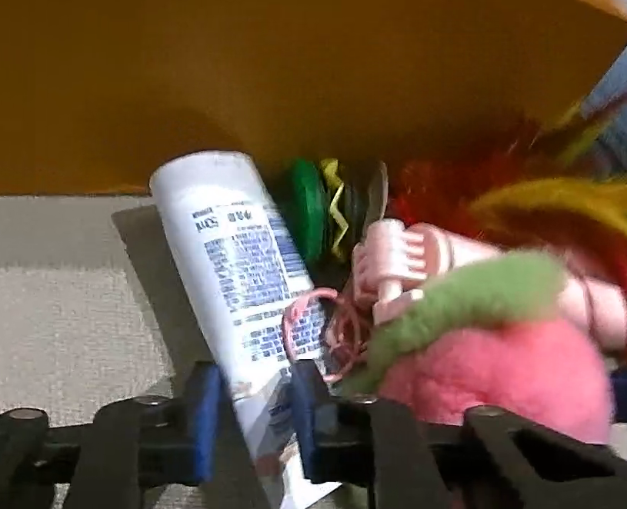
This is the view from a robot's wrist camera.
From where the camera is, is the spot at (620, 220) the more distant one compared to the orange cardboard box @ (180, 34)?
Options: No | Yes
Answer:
Yes
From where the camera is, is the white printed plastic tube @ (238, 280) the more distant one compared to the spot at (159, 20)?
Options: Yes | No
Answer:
Yes
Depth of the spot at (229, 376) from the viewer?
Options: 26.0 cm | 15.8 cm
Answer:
15.8 cm
